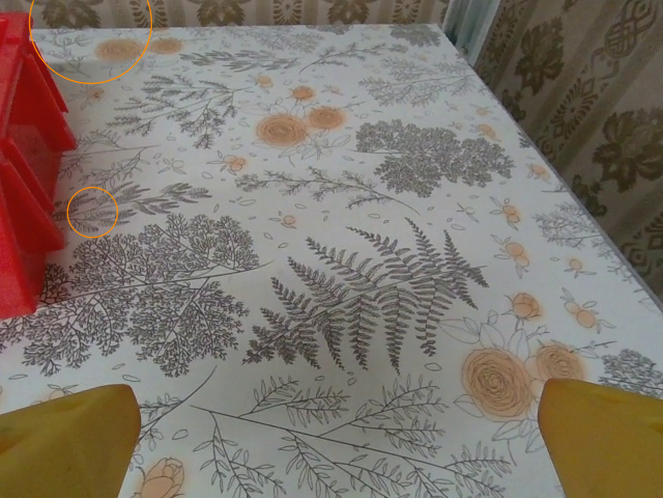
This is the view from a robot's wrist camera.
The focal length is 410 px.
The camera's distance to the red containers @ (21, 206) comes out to 19.4cm.
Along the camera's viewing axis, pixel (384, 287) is 25.1cm out.
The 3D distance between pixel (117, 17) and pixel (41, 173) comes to 24.4cm.
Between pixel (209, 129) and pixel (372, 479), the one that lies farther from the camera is pixel (209, 129).
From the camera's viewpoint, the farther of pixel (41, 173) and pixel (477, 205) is pixel (477, 205).
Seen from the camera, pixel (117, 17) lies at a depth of 39.8cm.
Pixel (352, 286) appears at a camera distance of 24.8cm.
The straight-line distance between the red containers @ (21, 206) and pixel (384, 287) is 19.7cm.
